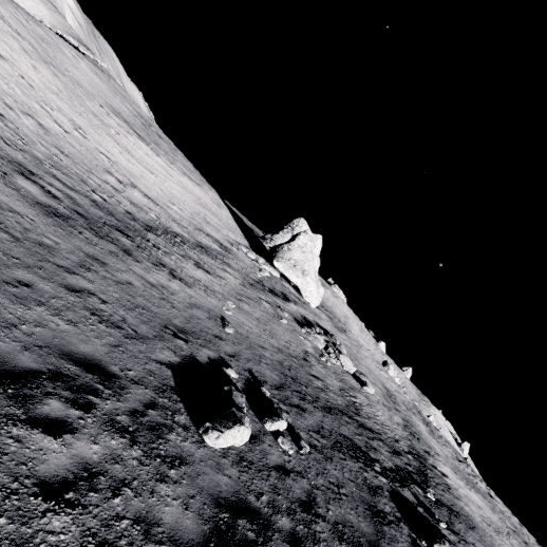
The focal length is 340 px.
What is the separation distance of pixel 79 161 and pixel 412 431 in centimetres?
2573

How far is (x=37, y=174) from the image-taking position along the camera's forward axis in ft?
46.1

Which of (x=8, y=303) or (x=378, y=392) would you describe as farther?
(x=378, y=392)

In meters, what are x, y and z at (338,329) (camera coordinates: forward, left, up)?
(34.34, -6.60, -5.68)

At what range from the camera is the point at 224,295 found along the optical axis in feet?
61.2

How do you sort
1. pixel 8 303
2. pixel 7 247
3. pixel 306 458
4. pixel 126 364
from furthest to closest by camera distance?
pixel 306 458, pixel 7 247, pixel 126 364, pixel 8 303

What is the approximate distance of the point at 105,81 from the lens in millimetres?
36784

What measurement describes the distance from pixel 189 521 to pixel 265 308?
51.8 ft

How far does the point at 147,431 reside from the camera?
702 centimetres

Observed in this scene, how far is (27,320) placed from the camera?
24.0ft

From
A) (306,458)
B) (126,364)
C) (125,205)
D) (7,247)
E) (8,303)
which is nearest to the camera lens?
(8,303)

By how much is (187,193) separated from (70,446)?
28159mm

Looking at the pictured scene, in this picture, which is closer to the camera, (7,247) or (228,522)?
(228,522)

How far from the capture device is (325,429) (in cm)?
1325

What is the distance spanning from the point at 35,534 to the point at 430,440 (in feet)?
89.1

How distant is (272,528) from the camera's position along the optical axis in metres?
7.19

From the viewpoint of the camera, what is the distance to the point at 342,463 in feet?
38.9

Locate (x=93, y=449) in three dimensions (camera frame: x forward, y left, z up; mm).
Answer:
(5825, 3006, -2928)

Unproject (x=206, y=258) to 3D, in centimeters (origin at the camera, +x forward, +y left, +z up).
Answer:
(2167, 428, 101)

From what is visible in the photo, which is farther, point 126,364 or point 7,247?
point 7,247

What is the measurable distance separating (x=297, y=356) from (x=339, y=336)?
14360 mm

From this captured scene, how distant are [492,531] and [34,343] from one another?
22079 millimetres

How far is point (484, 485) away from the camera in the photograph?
95.6 ft
